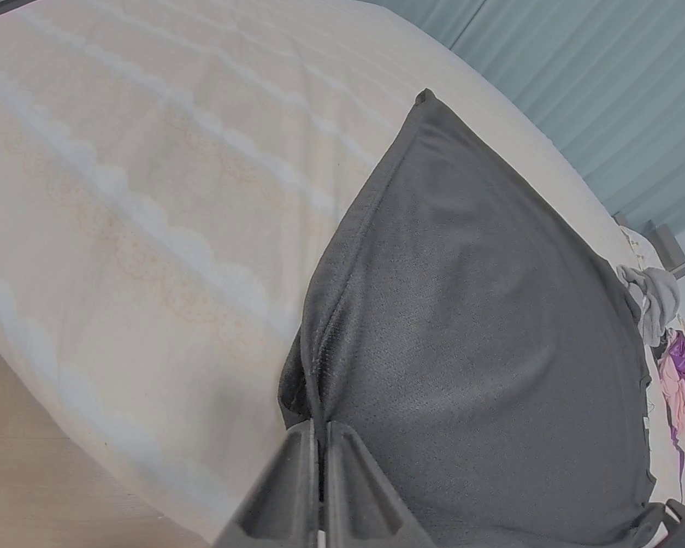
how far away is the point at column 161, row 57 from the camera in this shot I'd estimate 16.9 cm.
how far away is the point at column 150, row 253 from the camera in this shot I'd estimate 10.7 cm.
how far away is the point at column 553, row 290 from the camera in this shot I'd estimate 24.6 cm.
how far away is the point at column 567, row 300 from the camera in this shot I'd estimate 25.3 cm.
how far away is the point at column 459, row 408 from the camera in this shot I'd estimate 13.6 cm.
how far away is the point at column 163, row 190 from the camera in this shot I'd estimate 12.3 cm.
